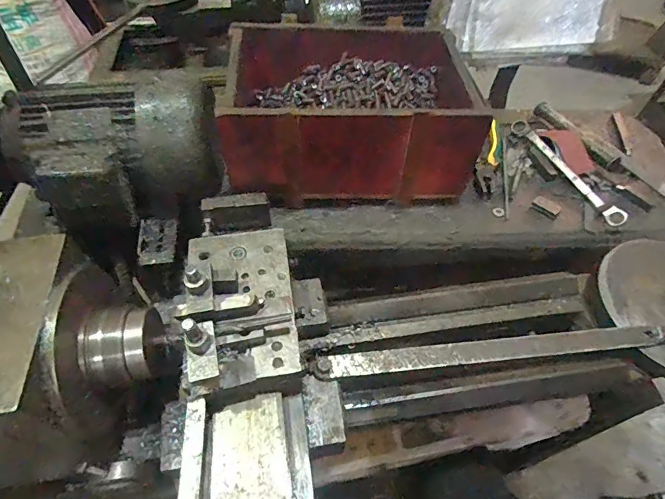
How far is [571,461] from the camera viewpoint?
1.232 meters

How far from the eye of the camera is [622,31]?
1.963m

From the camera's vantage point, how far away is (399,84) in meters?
0.667

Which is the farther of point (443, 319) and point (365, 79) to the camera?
point (365, 79)

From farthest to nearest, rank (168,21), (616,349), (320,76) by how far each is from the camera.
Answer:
(168,21) → (320,76) → (616,349)

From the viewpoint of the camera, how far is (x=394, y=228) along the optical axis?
24.97 inches

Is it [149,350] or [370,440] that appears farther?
[370,440]

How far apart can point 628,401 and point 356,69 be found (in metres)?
0.654

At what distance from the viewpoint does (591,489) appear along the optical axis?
1.188 metres

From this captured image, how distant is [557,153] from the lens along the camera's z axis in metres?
0.715

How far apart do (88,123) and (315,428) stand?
1.588 ft

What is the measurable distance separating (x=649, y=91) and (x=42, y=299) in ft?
8.743

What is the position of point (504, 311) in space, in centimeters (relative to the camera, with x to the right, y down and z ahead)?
(22.2, 8.0, 54.3)

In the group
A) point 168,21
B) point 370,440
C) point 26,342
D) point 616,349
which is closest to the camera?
point 26,342

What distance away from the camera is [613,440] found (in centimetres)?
121.1

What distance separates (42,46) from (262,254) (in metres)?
1.923

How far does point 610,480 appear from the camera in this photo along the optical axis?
1.180m

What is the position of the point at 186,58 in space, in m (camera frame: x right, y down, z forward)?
(-0.387, -0.506, 1.117)

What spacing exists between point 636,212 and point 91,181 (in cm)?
78.7

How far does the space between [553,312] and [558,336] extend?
2.95 inches

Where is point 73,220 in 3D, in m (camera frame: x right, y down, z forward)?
(-0.341, -0.038, 0.553)

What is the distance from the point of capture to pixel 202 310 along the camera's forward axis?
40.8 centimetres
